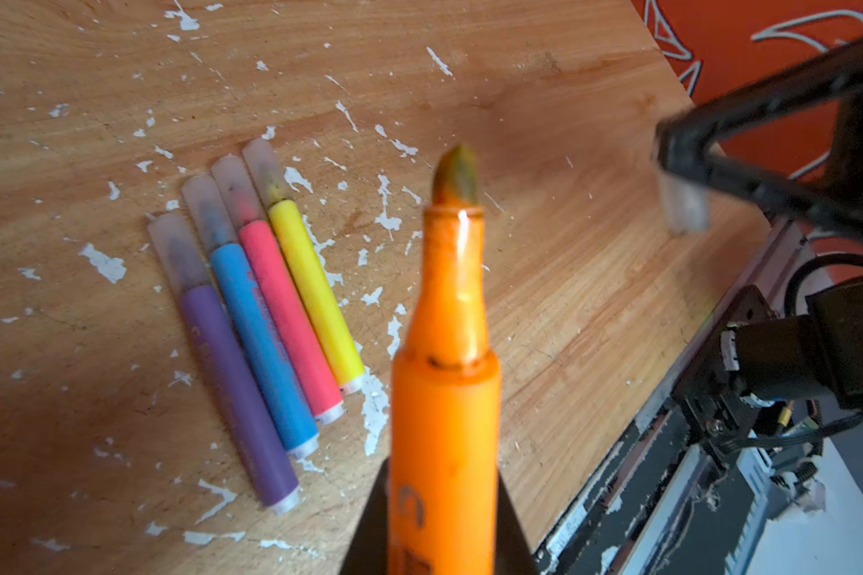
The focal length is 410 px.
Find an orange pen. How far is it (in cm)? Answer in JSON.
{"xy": [445, 369], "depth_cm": 4.9}
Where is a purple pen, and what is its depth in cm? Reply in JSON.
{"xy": [208, 322], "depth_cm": 18.0}
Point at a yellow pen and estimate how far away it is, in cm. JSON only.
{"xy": [320, 304], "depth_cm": 20.6}
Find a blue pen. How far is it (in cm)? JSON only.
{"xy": [268, 357], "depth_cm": 18.7}
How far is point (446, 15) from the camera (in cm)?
34.6
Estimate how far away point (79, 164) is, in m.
0.188
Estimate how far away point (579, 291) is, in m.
0.311
